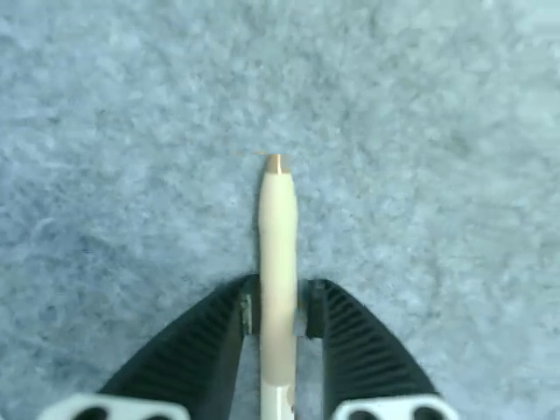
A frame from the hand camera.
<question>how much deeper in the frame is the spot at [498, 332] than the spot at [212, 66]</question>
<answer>about 2.3 centimeters</answer>
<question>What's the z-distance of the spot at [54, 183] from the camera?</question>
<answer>about 9.9 centimeters</answer>
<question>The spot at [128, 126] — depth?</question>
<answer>about 9.7 centimeters</answer>
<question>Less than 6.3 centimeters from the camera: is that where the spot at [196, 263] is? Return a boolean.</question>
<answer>false</answer>
